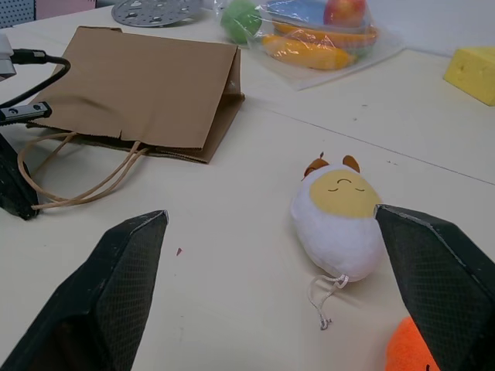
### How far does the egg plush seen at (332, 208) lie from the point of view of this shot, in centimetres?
19.4 centimetres.

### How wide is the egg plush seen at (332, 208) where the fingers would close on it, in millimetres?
59 millimetres.

